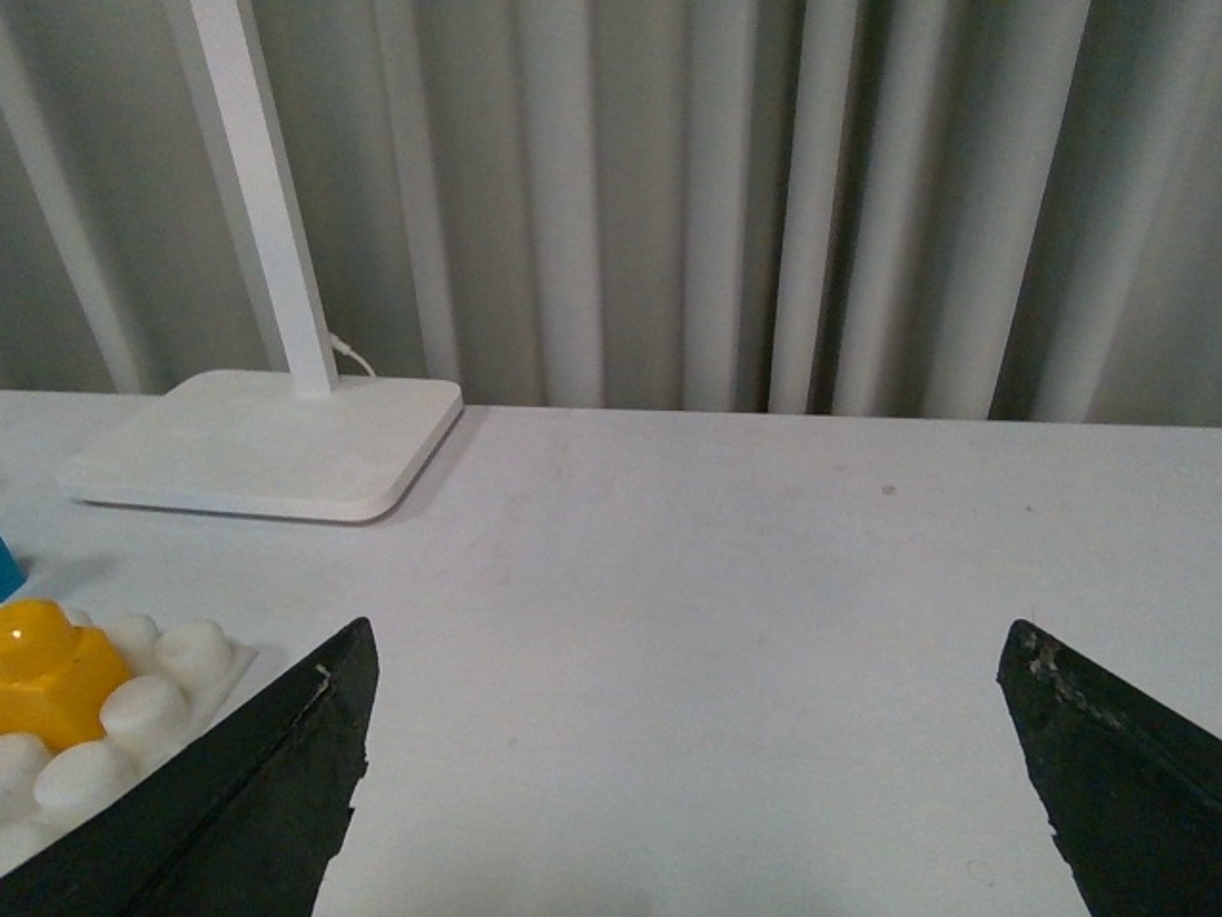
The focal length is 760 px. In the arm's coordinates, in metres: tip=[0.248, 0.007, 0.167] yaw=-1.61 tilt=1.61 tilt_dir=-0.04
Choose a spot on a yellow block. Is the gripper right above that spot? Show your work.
Yellow block: pixel (44, 669)
Spot straight below the gripper: below the picture
Error right in the picture ~ -0.206 m
Error up in the picture ~ 0.117 m
Picture right, in the arm's axes = (cos(yaw), sin(yaw)) = (cos(-1.61), sin(-1.61)) = (-0.039, -0.999)
Picture up, in the arm's axes = (-sin(yaw), cos(yaw)) = (0.999, -0.039)
Move = error right * picture right + error up * picture up = -0.206 * (-0.039, -0.999) + 0.117 * (0.999, -0.039) = (0.125, 0.201) m
New position = tip + move = (0.248, 0.007) + (0.125, 0.201) = (0.373, 0.208) m
Length of the move = sqrt(0.125**2 + 0.201**2) = 0.237 m
Lined up (within 0.02 m)? 0.237 >= 0.02, so no
